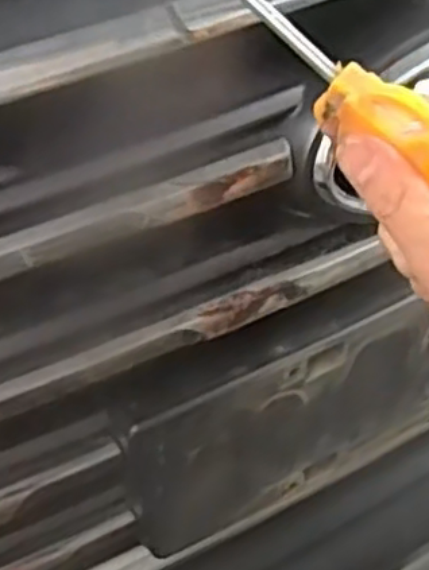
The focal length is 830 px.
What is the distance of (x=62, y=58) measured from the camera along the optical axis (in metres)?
0.352

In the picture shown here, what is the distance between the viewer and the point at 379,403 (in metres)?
0.565

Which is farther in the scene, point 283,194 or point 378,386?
point 378,386

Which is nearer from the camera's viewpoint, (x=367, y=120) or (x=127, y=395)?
(x=367, y=120)

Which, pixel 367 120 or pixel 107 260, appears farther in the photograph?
pixel 107 260

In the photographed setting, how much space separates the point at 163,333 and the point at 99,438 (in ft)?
0.270

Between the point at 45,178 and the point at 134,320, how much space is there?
0.088 m

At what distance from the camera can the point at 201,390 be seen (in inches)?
18.41

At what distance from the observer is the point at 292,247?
1.482 feet

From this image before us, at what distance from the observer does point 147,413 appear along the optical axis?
0.461 meters

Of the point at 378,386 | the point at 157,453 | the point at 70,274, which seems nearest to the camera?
the point at 70,274

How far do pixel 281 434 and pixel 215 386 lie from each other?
0.255ft

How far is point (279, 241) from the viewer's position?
1.472 ft

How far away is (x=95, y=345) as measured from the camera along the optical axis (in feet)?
1.398

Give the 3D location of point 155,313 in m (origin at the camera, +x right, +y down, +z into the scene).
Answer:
(-0.030, 0.015, 0.434)

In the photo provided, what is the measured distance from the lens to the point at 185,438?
47.3 centimetres

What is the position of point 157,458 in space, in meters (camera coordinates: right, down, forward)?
(-0.033, 0.099, 0.469)

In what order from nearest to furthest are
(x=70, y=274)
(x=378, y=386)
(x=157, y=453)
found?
(x=70, y=274) < (x=157, y=453) < (x=378, y=386)

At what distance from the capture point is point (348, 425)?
55.9 cm

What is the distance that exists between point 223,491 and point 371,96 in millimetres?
291

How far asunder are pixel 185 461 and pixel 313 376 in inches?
3.71

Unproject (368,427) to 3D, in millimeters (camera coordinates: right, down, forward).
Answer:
(108, 100, 575)

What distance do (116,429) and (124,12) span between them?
0.224 meters
